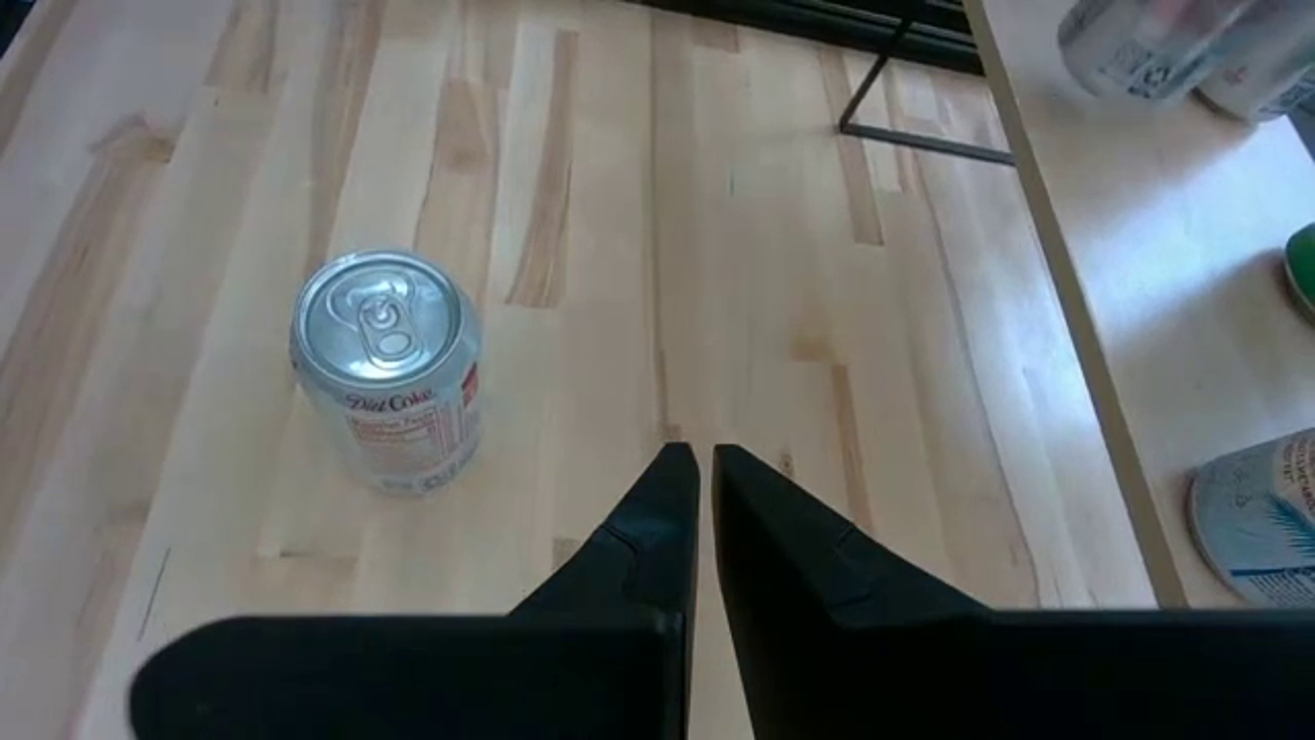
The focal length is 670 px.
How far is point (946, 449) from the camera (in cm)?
40.0
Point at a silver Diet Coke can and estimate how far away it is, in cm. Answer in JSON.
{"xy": [385, 325], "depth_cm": 22.4}
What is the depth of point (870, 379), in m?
0.410
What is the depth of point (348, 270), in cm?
23.0
